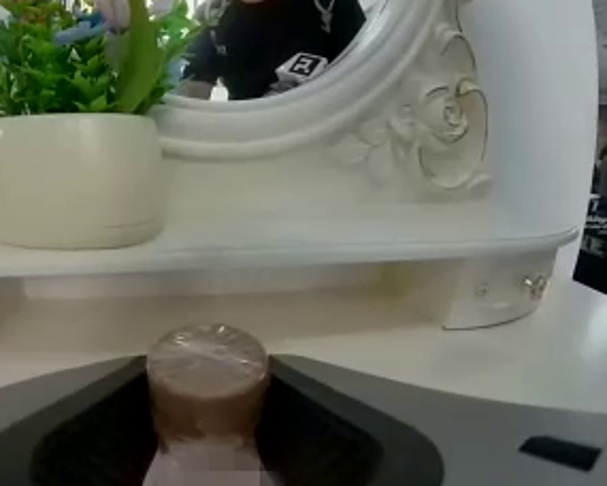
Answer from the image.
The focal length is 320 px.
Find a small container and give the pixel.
(209, 389)
